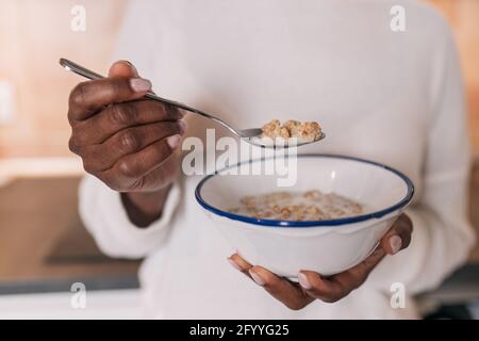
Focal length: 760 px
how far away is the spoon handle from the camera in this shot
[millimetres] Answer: roughly 513 mm
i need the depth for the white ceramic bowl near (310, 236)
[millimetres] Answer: roughly 508 mm
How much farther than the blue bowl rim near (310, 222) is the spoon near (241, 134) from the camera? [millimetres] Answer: roughly 84 mm
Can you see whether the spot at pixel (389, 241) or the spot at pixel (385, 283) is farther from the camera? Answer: the spot at pixel (385, 283)
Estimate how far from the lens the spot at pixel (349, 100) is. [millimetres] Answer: roughly 632 mm
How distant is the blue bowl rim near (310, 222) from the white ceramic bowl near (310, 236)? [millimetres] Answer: roughly 13 mm
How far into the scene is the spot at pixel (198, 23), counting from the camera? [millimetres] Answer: roughly 622 mm
